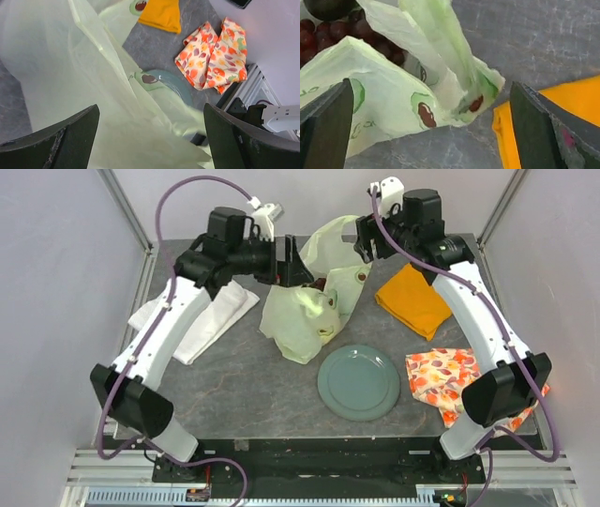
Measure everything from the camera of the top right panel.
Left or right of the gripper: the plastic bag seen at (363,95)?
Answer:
Left.
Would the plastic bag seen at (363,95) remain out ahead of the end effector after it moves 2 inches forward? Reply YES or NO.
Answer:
YES.
